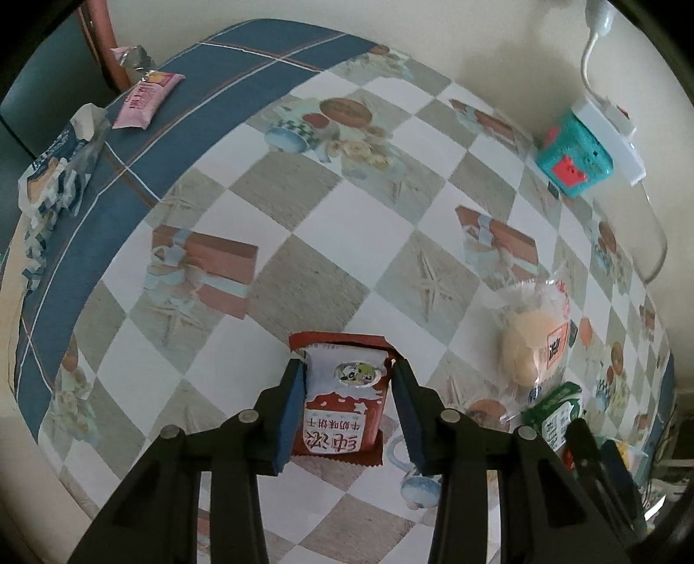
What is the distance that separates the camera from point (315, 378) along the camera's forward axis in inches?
4.89

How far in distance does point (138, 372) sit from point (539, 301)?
0.28 metres

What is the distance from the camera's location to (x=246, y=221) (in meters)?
0.17

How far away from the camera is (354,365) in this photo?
4.87 inches

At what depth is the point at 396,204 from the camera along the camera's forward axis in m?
0.19

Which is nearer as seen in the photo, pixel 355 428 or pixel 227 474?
pixel 227 474

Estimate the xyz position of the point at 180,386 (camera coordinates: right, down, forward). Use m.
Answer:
(-0.110, 0.059, 0.145)

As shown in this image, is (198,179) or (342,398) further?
(198,179)

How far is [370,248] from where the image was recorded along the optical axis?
18.2cm

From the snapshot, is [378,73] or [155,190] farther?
[378,73]

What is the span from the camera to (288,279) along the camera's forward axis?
0.17m

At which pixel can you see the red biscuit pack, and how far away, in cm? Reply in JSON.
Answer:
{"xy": [342, 403], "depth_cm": 12.2}

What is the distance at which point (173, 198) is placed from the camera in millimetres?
171

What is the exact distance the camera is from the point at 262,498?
0.14m

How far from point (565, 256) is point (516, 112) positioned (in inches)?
8.36

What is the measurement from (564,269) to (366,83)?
0.29m

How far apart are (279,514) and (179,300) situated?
16.4cm

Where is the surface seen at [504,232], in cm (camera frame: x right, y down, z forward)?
(14.1, -5.8, 20.3)
